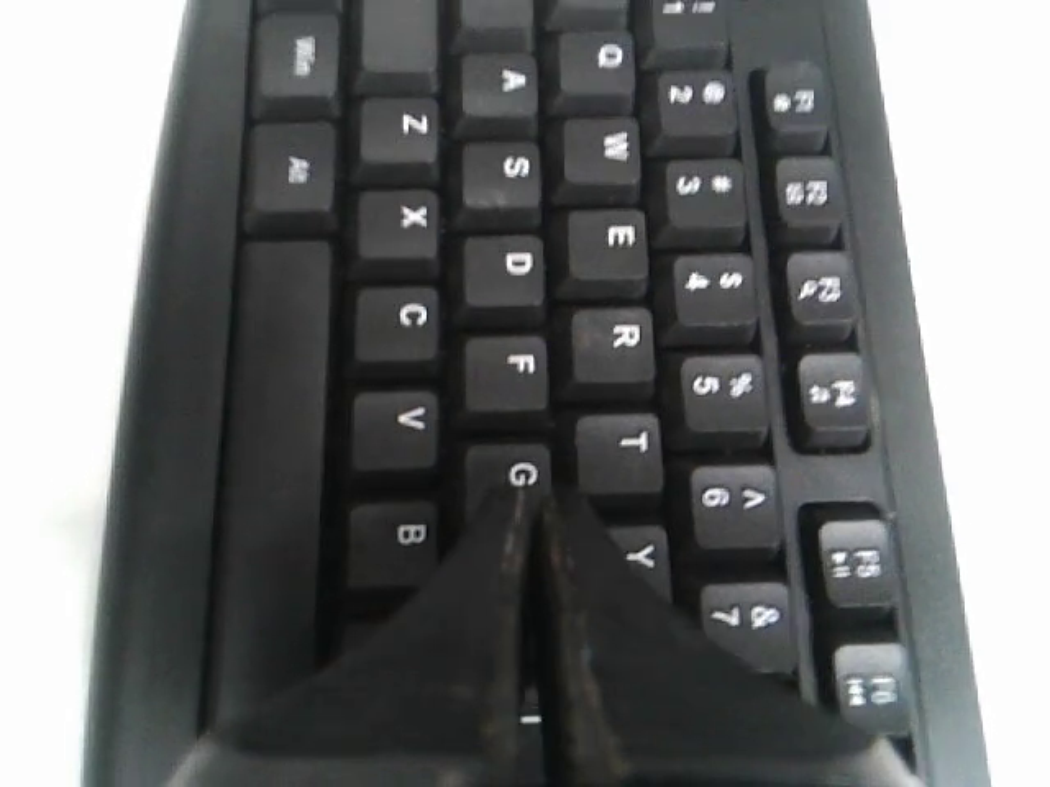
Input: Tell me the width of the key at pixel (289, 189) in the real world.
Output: 1.7 cm
